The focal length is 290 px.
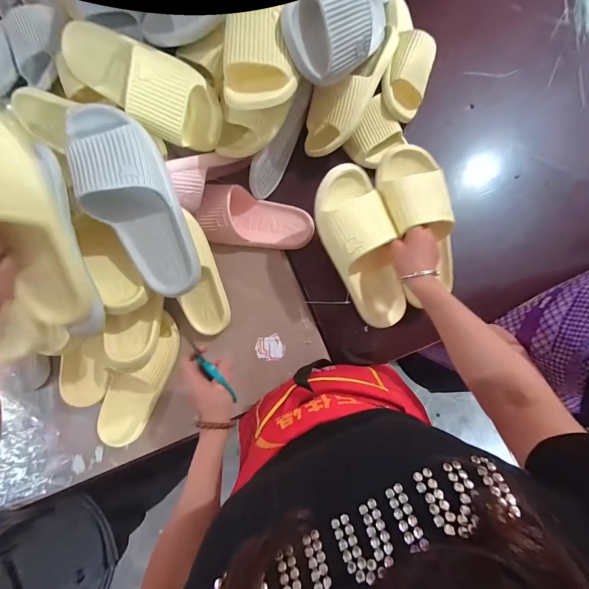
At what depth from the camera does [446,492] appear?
15.9 cm

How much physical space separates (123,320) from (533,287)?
0.761 metres

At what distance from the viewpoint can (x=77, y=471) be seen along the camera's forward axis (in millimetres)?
524

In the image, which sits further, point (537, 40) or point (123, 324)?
point (537, 40)

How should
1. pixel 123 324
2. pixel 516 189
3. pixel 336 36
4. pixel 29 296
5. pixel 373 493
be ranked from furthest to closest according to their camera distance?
pixel 516 189 → pixel 123 324 → pixel 336 36 → pixel 29 296 → pixel 373 493

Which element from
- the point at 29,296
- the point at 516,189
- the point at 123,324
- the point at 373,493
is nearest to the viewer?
the point at 373,493

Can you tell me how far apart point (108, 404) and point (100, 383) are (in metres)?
0.042

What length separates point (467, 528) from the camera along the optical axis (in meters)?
0.146

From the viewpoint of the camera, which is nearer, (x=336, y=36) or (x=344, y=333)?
(x=336, y=36)

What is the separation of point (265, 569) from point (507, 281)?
679 mm

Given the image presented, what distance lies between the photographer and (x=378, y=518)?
6.45 inches

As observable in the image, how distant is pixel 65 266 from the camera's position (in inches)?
13.71

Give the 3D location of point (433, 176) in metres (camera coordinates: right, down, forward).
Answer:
(0.214, -0.182, 0.444)

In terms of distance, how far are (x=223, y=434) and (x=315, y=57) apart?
55.6 cm

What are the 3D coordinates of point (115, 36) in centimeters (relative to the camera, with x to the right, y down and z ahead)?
(-26.0, -37.4, 41.9)

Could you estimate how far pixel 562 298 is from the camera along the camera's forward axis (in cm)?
44.5

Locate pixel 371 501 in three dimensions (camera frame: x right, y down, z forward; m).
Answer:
(0.046, 0.122, 0.170)

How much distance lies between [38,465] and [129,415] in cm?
17.7

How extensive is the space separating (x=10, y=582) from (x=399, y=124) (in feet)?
3.300

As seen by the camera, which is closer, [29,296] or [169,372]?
[29,296]

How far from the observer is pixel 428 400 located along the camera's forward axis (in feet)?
4.043

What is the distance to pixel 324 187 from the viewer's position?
0.444m

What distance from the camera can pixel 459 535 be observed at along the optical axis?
0.144 meters
